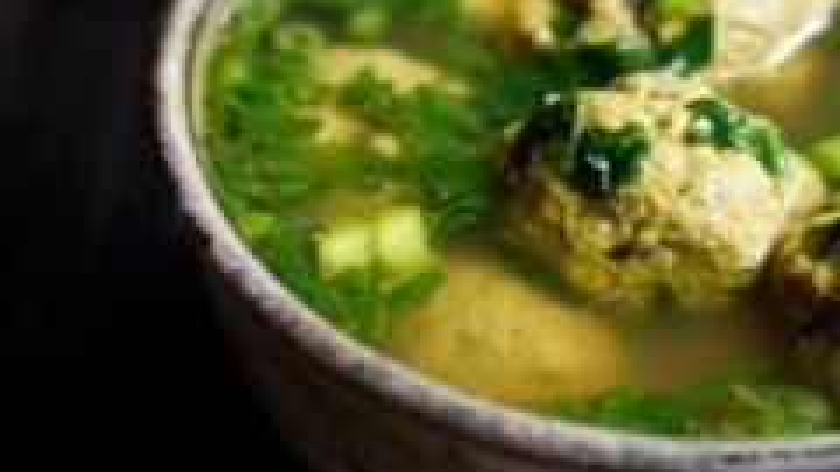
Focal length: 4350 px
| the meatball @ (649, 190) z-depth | 0.57 m |
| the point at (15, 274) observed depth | 0.67 m |
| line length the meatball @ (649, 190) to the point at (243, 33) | 0.08 m |
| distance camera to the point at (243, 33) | 0.62 m |
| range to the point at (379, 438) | 0.55 m |
